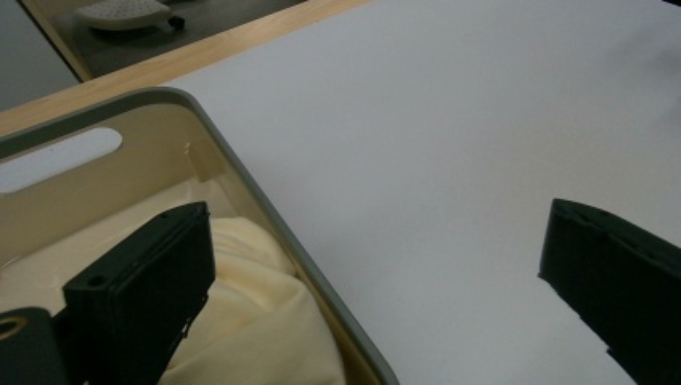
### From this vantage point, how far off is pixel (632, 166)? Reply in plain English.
The camera is 0.298 m from pixel (632, 166).

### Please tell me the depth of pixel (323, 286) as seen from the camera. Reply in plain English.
Its depth is about 0.149 m.

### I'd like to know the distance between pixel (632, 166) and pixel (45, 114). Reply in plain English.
They're about 0.584 m apart.

